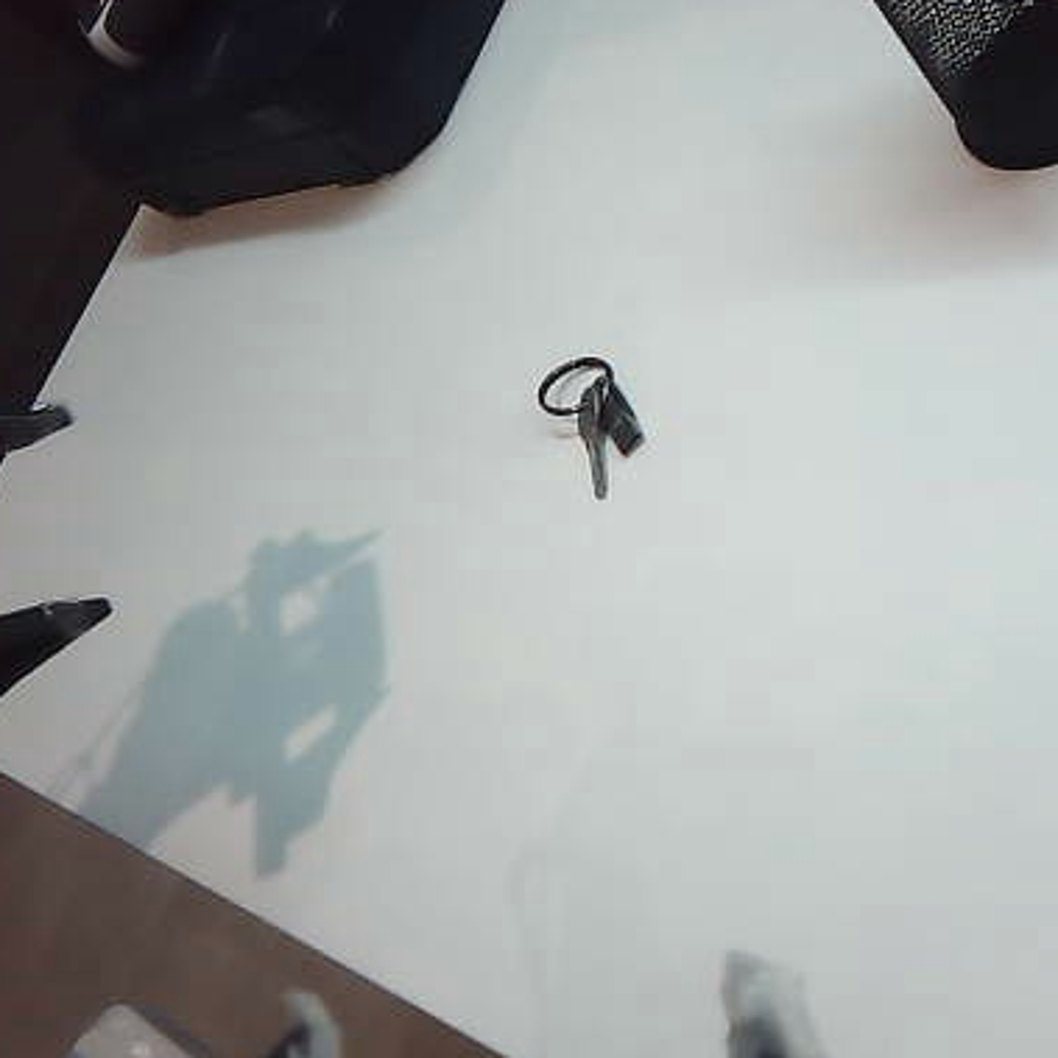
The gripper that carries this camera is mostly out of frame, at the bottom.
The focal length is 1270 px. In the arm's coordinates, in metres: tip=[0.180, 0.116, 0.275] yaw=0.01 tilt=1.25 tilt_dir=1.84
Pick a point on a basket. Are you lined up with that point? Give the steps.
Basket: at (1006, 4)
Where the gripper would land, going straight down: right of the picture
Gap right in the picture ≈ 0.007 m (measured parallel to the ground, though from here the point appears left of the landing spot)
Gap up in the picture ≈ 0.355 m
Picture right, in the arm's axes = (cos(yaw), sin(yaw)) = (cos(0.01), sin(0.01)) = (1.000, 0.010)
Picture up, in the arm's axes = (-sin(yaw), cos(yaw)) = (-0.010, 1.000)
Move = gap right × picture right + gap up × picture up = 0.007 × (1.000, 0.010) + 0.355 × (-0.010, 1.000) = (0.003, 0.355) m
New position = tip + move = (0.180, 0.116) + (0.003, 0.355) = (0.183, 0.471) m
Distance to move = √(0.003² + 0.355²) = 0.355 m
Lined up (within 0.02 m)? 0.355 ≥ 0.02, so no
